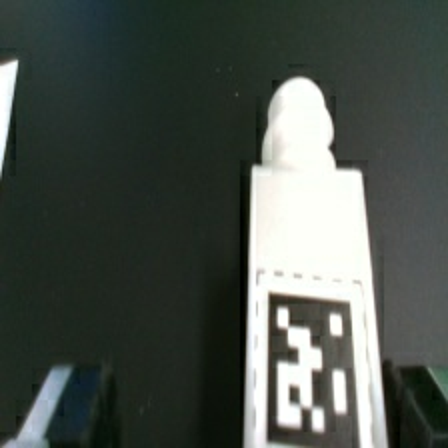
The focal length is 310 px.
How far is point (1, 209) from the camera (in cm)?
12.8
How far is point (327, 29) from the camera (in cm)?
15.2
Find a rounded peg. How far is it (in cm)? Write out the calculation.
Position in the image: (301, 125)
Edge pixels: (269, 126), (333, 126)
Apparent size = 333 - 269 = 64 px
Real size ≈ 2.1 cm
Depth = focal length * real size / apparent size = 310 * 2.1 / 64 = 10.2 cm
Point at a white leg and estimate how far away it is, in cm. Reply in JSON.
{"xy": [311, 281], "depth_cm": 7.8}
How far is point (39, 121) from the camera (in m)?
0.142
